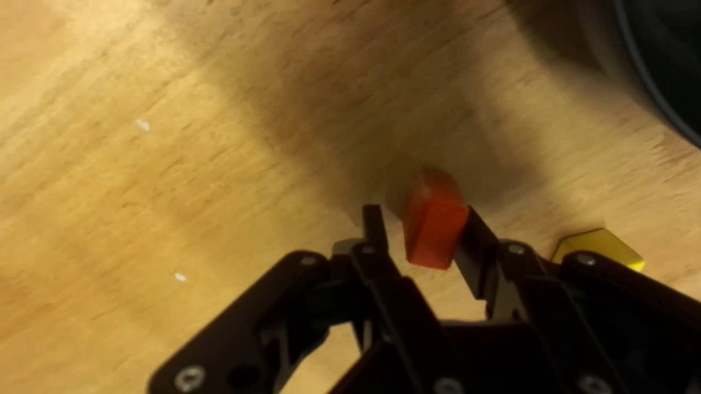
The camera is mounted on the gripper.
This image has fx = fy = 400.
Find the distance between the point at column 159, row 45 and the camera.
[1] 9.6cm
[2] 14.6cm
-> [2] 14.6cm
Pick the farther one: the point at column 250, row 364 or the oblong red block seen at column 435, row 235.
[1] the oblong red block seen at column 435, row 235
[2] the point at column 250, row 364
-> [1] the oblong red block seen at column 435, row 235
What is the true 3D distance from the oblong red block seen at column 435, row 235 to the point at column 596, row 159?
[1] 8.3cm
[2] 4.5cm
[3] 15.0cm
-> [1] 8.3cm
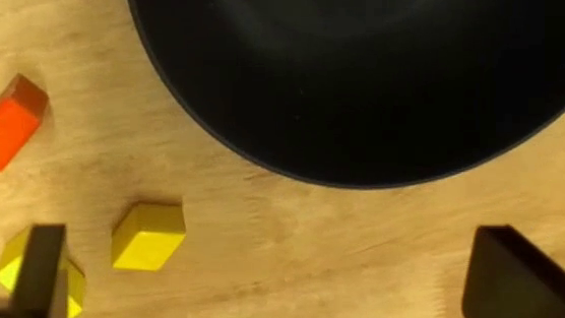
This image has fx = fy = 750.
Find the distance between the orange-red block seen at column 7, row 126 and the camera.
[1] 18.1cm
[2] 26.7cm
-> [2] 26.7cm
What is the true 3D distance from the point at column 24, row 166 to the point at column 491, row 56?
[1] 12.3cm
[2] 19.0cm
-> [2] 19.0cm
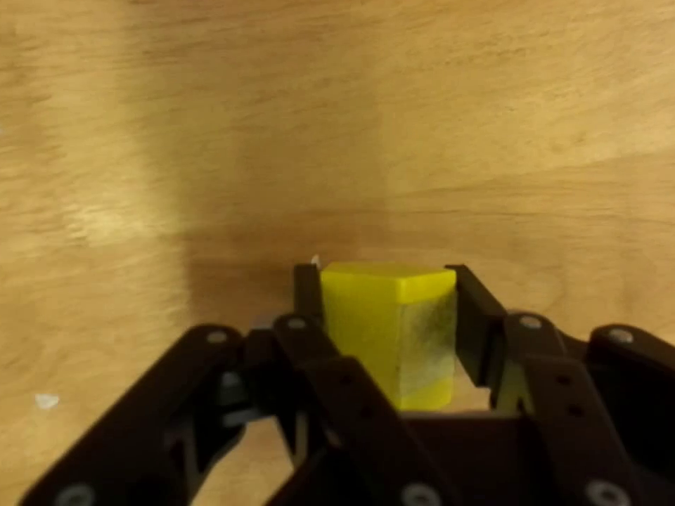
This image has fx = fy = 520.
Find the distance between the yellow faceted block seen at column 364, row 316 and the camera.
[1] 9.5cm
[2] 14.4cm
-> [2] 14.4cm
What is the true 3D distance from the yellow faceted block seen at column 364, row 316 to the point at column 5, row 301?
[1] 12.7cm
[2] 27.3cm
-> [1] 12.7cm
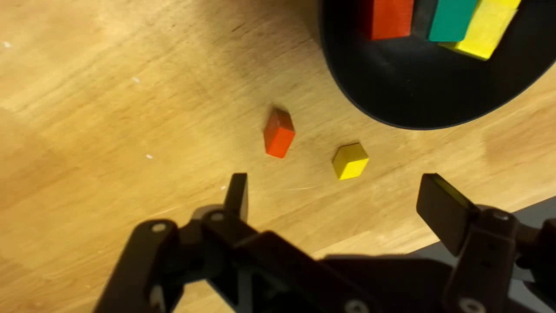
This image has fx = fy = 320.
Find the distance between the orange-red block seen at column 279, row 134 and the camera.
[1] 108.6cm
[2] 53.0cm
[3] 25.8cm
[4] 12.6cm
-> [3] 25.8cm
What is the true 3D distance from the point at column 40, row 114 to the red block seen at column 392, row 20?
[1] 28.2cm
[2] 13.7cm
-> [1] 28.2cm
